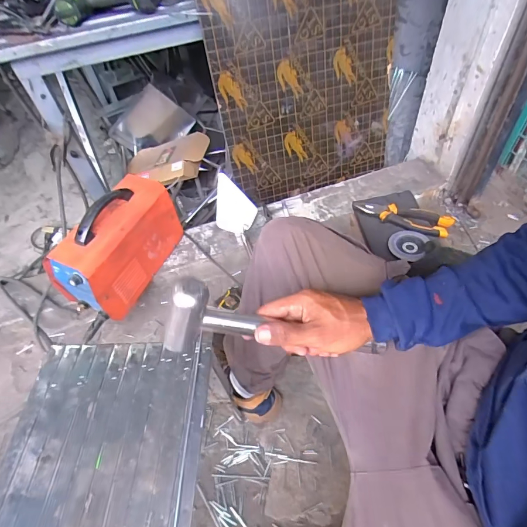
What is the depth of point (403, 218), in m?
0.72
